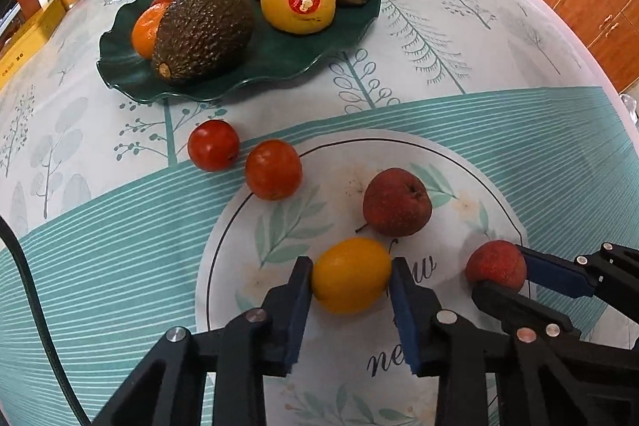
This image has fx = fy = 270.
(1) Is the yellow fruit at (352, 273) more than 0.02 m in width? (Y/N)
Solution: Y
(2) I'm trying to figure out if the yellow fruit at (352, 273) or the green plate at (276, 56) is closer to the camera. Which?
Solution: The yellow fruit
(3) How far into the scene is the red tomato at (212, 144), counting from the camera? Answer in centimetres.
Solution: About 11.8 cm
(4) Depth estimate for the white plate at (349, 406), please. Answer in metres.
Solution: About 0.109 m
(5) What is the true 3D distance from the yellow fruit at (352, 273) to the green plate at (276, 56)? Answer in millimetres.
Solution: About 146 mm
